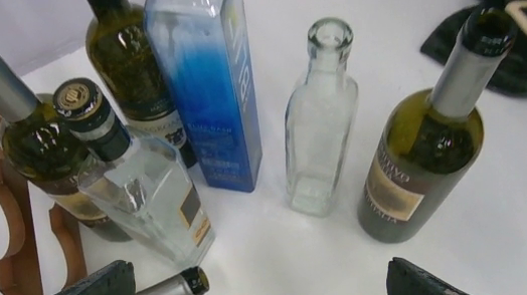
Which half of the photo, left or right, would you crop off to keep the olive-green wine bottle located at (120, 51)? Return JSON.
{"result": "right"}

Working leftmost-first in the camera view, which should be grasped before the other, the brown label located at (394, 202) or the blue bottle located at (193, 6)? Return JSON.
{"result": "the blue bottle"}

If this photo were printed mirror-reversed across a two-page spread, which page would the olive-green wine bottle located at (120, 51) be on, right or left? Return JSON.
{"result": "right"}

